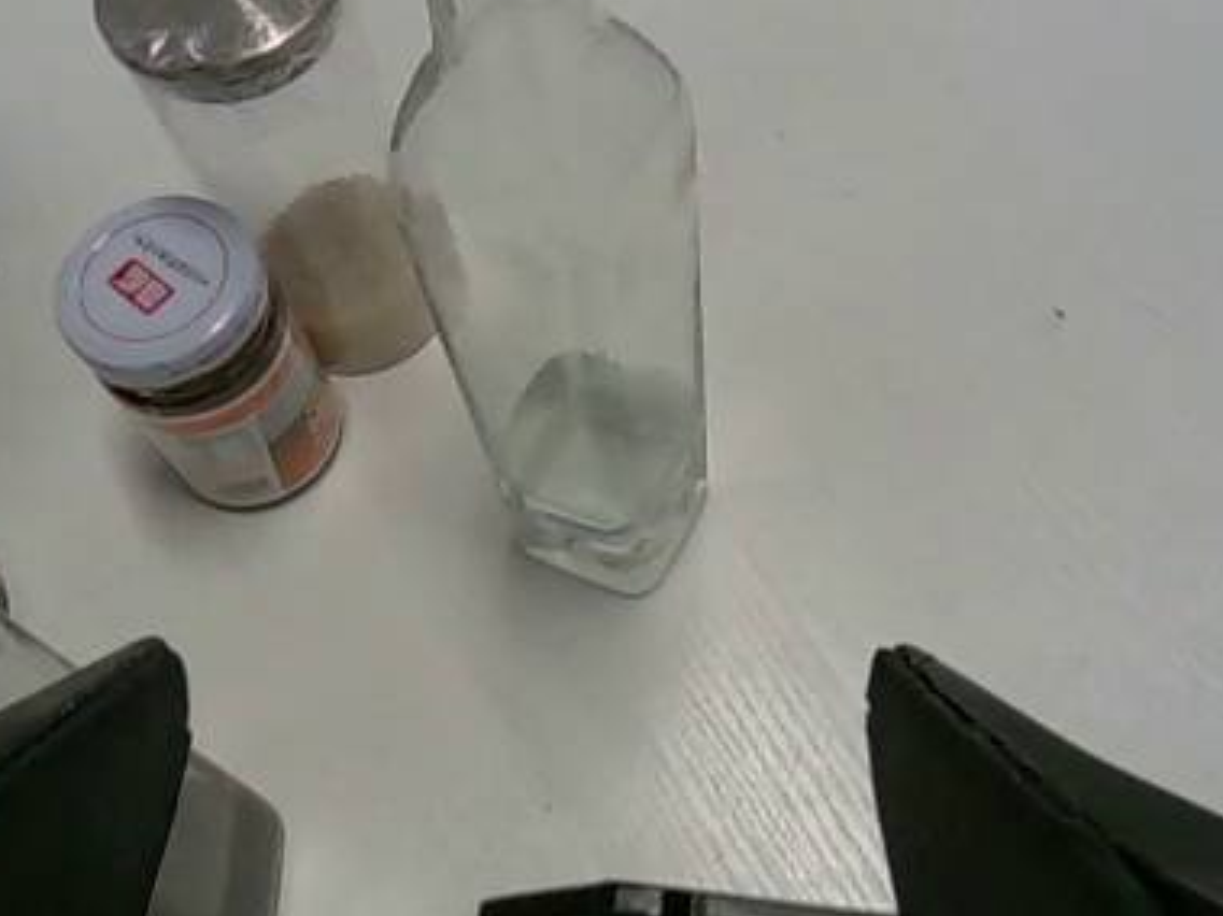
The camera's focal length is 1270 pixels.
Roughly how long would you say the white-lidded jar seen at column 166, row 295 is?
close to 10.7 cm
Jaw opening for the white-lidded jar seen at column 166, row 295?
It's about 5.7 cm across.
